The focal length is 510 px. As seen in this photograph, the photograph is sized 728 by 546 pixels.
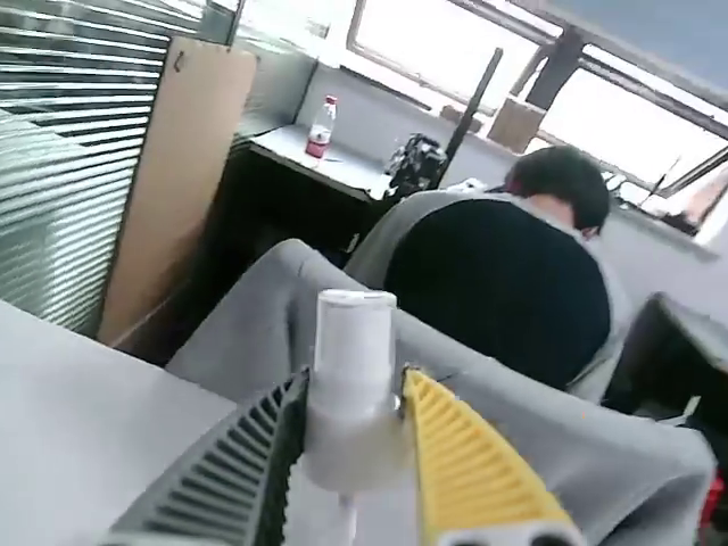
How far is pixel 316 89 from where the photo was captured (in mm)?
2146

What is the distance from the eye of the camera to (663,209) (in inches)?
83.44

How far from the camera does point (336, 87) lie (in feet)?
7.007

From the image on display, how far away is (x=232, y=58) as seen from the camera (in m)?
1.146

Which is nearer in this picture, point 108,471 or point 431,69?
point 108,471

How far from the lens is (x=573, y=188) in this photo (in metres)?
0.832

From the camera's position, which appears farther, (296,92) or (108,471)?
(296,92)

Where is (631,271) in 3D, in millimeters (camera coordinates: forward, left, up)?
(2214, -1142, 15)

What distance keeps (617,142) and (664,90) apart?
9.67 inches

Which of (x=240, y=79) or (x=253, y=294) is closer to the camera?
(x=253, y=294)

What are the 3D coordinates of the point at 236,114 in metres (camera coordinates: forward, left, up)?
(1.285, 0.324, 0.400)

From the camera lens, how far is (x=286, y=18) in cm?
135.9

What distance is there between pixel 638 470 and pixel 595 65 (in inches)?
75.41

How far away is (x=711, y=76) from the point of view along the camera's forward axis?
1.768 meters

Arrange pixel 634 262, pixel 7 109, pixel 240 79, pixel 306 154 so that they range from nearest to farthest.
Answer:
pixel 7 109, pixel 240 79, pixel 306 154, pixel 634 262

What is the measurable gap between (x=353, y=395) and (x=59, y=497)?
393mm

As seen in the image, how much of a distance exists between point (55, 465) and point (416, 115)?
1.927 m

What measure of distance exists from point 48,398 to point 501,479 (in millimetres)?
505

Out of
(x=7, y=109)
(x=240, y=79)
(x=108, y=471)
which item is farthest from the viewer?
(x=240, y=79)

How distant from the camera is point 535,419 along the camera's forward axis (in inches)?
19.82

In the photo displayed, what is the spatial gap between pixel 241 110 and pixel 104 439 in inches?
40.17

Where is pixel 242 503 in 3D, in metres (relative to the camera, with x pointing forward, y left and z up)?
(0.081, 0.019, -0.036)

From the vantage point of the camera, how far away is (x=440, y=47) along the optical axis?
206.8 cm
